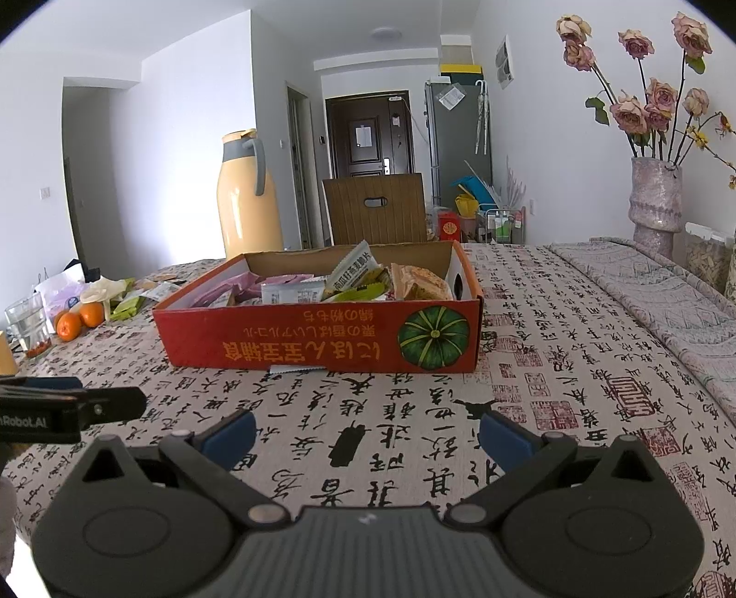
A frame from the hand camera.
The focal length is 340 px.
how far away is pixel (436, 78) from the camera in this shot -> About 2699 millimeters
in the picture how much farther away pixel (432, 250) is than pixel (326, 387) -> About 186 millimeters
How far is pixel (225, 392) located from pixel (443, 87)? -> About 3260 millimeters
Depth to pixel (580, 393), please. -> About 241 millimeters
